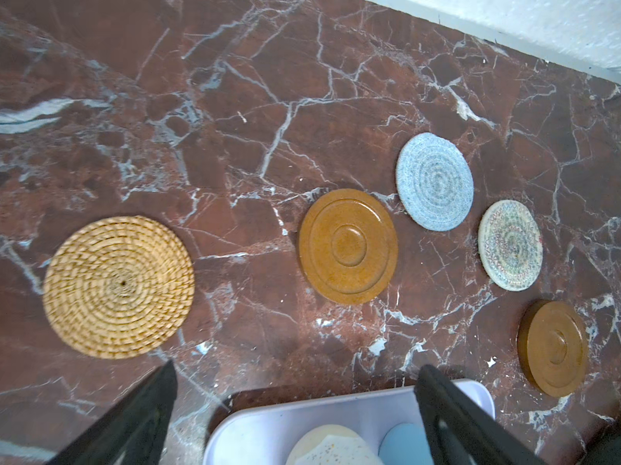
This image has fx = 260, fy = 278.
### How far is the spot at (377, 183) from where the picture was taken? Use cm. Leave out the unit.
29.6

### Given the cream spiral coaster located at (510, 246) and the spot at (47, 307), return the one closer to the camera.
spot at (47, 307)

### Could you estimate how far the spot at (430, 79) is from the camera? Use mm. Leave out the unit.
332

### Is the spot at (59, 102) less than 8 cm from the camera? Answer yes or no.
no

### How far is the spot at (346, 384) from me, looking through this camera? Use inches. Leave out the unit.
10.4

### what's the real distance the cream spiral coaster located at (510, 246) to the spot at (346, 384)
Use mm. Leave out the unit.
262

